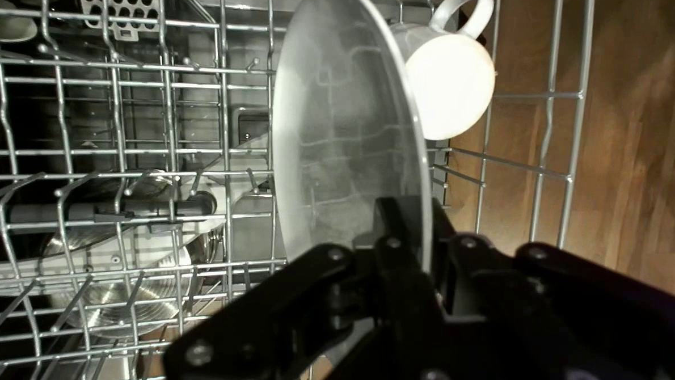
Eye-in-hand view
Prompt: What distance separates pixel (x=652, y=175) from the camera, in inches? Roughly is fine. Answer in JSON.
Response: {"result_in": 49}

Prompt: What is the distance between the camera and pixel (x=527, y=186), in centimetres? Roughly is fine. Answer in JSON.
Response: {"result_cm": 116}

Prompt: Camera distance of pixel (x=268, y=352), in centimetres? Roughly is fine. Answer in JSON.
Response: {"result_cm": 9}

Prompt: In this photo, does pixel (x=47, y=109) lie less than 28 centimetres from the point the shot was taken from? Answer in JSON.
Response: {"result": false}

